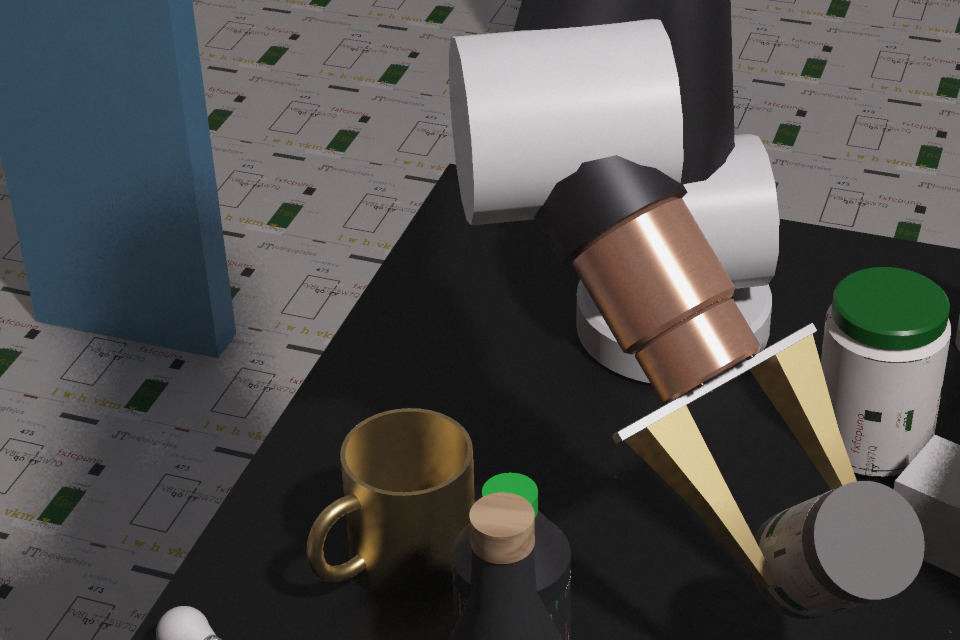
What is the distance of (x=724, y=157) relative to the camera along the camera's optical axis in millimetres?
1231

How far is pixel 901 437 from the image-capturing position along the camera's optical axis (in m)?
1.17

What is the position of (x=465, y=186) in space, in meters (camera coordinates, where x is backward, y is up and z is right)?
(-1.033, 0.075, -0.008)

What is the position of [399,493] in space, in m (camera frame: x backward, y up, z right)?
(-1.066, -0.101, -0.047)

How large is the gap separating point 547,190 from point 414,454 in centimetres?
22.9

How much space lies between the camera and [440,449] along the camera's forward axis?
113.7cm

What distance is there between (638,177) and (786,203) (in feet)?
6.44

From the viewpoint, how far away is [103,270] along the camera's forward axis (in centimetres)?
259.3

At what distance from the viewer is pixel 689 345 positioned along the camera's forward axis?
3.224ft

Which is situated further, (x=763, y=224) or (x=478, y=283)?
(x=478, y=283)

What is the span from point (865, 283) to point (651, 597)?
24.3 cm

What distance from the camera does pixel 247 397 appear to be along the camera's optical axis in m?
2.55

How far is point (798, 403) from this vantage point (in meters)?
1.01

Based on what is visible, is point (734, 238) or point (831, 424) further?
point (734, 238)

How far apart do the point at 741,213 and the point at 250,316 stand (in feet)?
5.14

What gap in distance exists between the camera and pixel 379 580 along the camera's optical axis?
111.3cm

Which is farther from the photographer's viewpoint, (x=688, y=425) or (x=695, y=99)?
(x=695, y=99)
